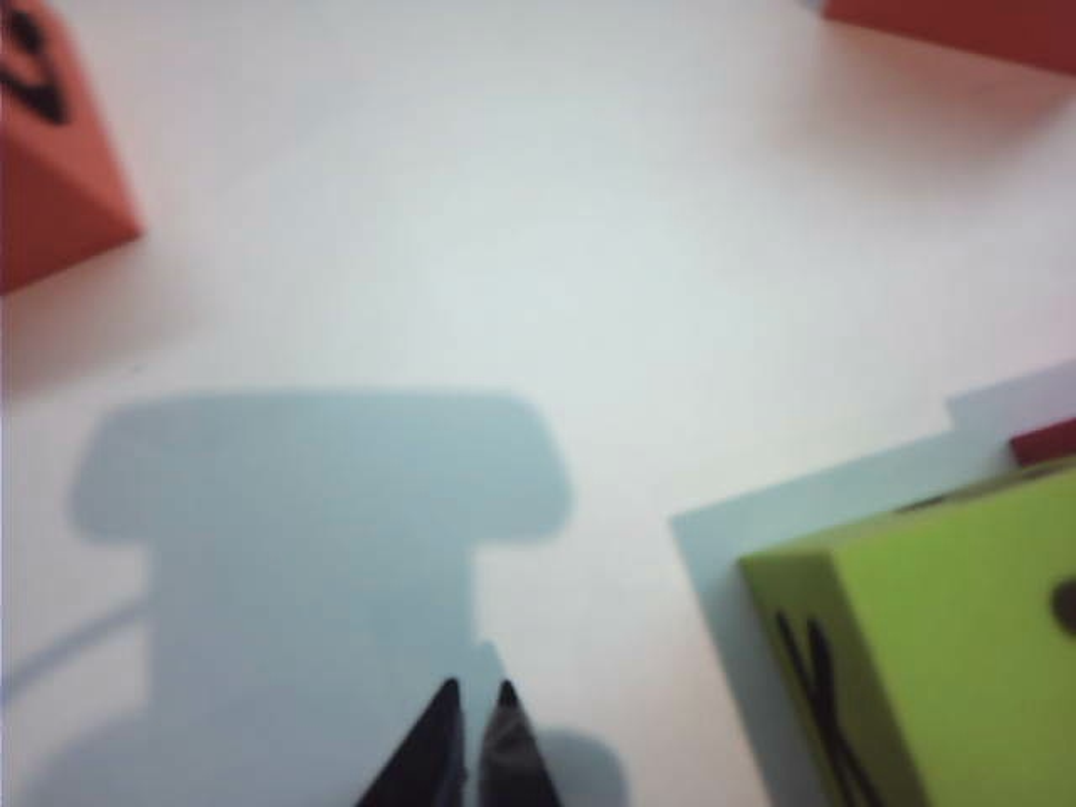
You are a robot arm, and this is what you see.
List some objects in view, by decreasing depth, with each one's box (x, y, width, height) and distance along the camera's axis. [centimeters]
1. red box: [0, 0, 141, 293]; 12.7 cm
2. green box: [741, 459, 335, 348]; 7.6 cm

